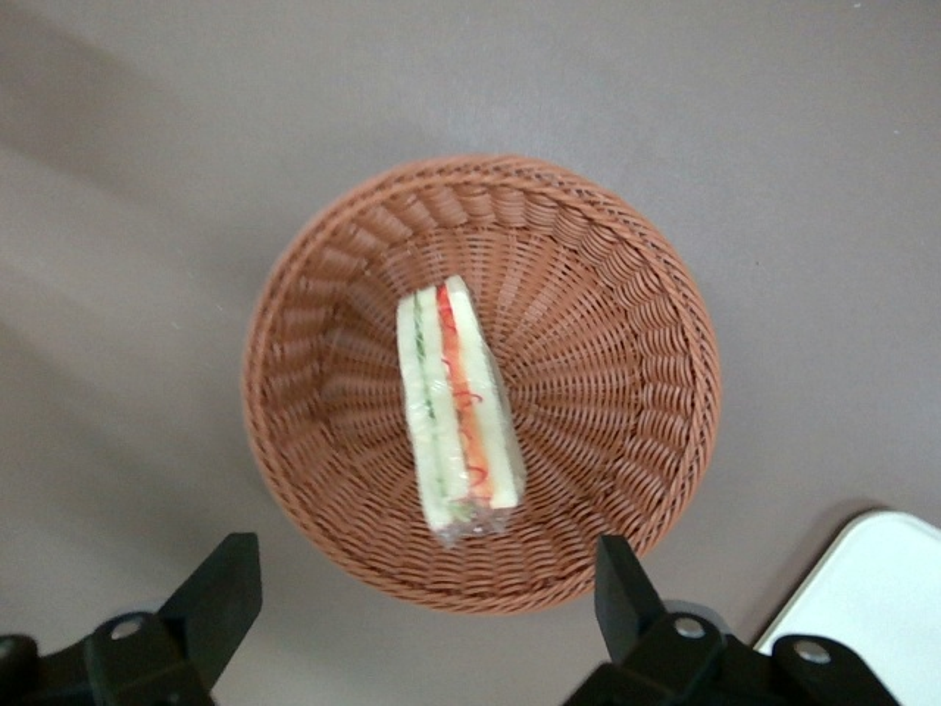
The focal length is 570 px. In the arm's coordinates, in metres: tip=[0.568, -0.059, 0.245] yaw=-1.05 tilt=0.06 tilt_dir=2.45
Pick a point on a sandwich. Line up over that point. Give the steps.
Sandwich: pixel (458, 411)
Going straight down, the gripper lands at: (466, 408)
Offset right in the image: about -0.005 m
Offset up in the image: about -0.002 m
Image right, in the arm's axes = (cos(yaw), sin(yaw)) = (cos(-1.05), sin(-1.05)) = (0.498, -0.867)
Image up, in the arm's axes = (-sin(yaw), cos(yaw)) = (0.867, 0.498)
Move = offset right * image right + offset up * image up = -0.005 * (0.498, -0.867) + (-0.002) * (0.867, 0.498) = (-0.004, 0.003) m
New position = tip + move = (0.568, -0.059) + (-0.004, 0.003) = (0.564, -0.056) m
Distance to move = sqrt((-0.004)^2 + 0.003^2) = 0.005 m
Already lined up (within 0.02 m)? 0.005 < 0.02, so yes
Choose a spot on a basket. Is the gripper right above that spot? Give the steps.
Basket: pixel (588, 383)
Going straight down, the gripper lands at: (466, 408)
Offset right in the image: about 0.078 m
Offset up in the image: about -0.005 m (measured in the arm's xy plane; from this camera angle, the point appears above the landing spot)
Image right, in the arm's axes = (cos(yaw), sin(yaw)) = (cos(-1.05), sin(-1.05)) = (0.498, -0.867)
Image up, in the arm's axes = (-sin(yaw), cos(yaw)) = (0.867, 0.498)
Move = offset right * image right + offset up * image up = 0.078 * (0.498, -0.867) + (-0.005) * (0.867, 0.498) = (0.035, -0.070) m
New position = tip + move = (0.568, -0.059) + (0.035, -0.070) = (0.603, -0.129) m
Distance to move = sqrt(0.035^2 + (-0.070)^2) = 0.078 m
Lined up (within 0.02 m)? 0.078 >= 0.02, so no
